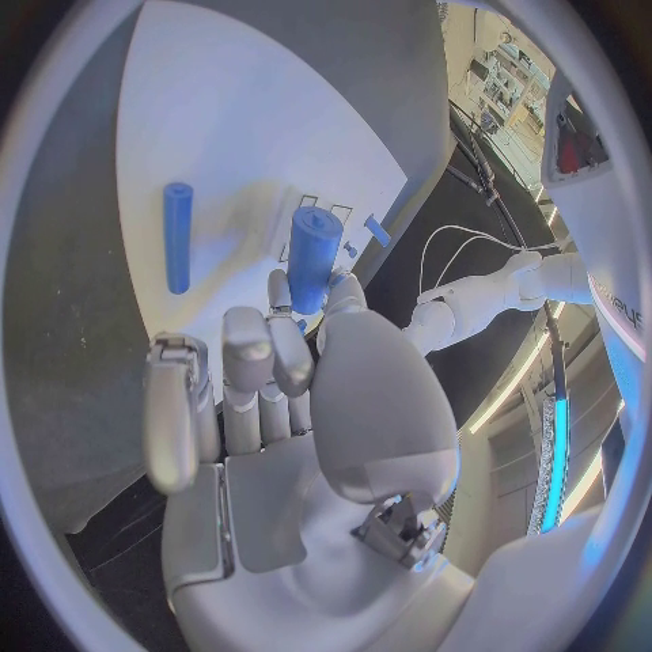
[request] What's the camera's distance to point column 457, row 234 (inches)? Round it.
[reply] The camera is 22 in from point column 457, row 234.
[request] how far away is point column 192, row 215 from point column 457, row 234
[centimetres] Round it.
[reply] Just about 79 cm.
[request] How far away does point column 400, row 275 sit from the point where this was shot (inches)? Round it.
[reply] 27 in from the camera.
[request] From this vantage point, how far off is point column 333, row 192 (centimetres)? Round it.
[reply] Maybe 16 cm.
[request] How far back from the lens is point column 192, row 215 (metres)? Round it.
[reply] About 0.08 m.
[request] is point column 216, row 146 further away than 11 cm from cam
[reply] no
